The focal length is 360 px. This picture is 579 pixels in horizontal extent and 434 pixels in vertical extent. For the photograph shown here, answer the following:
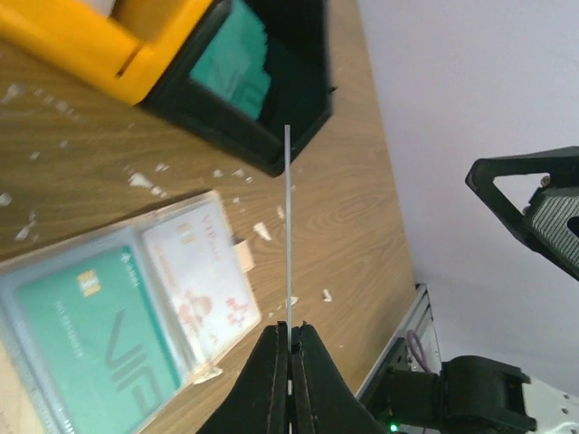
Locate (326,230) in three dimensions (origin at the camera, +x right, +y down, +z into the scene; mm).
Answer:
(42, 10, 392)

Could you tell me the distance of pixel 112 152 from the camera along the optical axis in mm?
194

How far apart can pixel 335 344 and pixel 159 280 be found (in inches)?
9.19

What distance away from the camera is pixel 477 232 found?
2.069ft

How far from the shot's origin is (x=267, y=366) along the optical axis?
2.73 inches

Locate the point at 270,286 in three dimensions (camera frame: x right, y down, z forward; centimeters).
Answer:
(-1.5, 5.4, 29.5)

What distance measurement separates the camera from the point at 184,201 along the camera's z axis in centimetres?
22.4

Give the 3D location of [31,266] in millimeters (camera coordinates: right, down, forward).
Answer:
(-112, 20, 153)

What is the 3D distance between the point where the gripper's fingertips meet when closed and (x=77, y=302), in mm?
115

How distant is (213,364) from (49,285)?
0.375 ft

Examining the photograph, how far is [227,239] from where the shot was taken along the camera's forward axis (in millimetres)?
241

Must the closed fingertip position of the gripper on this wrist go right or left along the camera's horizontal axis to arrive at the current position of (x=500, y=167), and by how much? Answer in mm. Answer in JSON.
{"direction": "right", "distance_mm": 119}

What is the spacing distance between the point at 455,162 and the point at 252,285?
0.502 m

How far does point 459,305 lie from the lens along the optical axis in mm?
674

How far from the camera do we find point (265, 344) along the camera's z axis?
8.0cm

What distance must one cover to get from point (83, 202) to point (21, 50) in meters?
0.075

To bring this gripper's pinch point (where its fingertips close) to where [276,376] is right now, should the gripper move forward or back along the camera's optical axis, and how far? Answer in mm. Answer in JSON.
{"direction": "back", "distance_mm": 28}

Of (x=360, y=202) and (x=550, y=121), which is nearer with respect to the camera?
(x=360, y=202)

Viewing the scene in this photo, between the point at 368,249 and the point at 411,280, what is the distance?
0.201 meters

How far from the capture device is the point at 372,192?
1.763 feet

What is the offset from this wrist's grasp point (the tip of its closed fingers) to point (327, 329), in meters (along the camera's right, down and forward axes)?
(0.039, 0.078, 0.269)

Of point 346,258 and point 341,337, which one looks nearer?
point 341,337

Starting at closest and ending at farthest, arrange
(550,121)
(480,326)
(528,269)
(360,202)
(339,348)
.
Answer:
(339,348) < (360,202) < (550,121) < (528,269) < (480,326)

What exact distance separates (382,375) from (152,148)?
387mm

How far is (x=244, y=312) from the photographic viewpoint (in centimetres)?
24.5

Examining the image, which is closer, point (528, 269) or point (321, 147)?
point (321, 147)

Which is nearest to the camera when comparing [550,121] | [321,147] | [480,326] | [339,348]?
[339,348]
